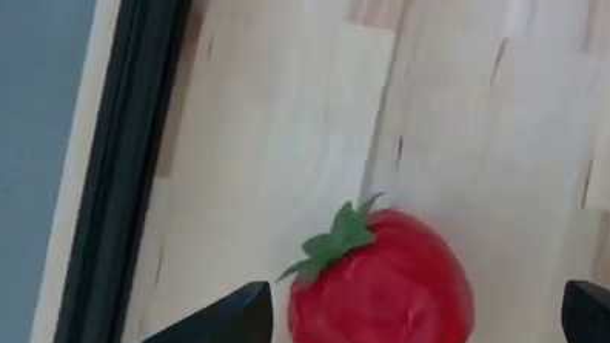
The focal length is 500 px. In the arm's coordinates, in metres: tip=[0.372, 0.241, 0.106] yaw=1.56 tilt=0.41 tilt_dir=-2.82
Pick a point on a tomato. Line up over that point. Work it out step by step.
Tomato: at (382, 293)
Going straight down, the gripper lands at: (426, 286)
Offset right in the image ≈ -0.013 m
Offset up in the image ≈ -0.001 m
Image right, in the arm's axes = (cos(yaw), sin(yaw)) = (cos(1.56), sin(1.56)) = (0.011, 1.000)
Image up, in the arm's axes = (-sin(yaw), cos(yaw)) = (-1.000, 0.011)
Move = offset right × image right + offset up × image up = -0.013 × (0.011, 1.000) + (-0.001) × (-1.000, 0.011) = (0.001, -0.013) m
Goal = tip + move = (0.372, 0.241) + (0.001, -0.013) = (0.373, 0.228) m
Length of the move = √(0.001² + (-0.013)²) = 0.013 m
Lined up before moving (within 0.02 m)? 0.013 < 0.02, so yes
